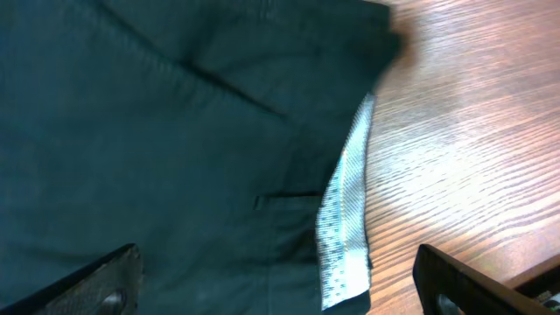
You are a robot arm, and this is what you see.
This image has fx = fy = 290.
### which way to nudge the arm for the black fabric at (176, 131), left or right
Easy: left.

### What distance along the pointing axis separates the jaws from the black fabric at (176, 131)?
Estimated 106 millimetres.

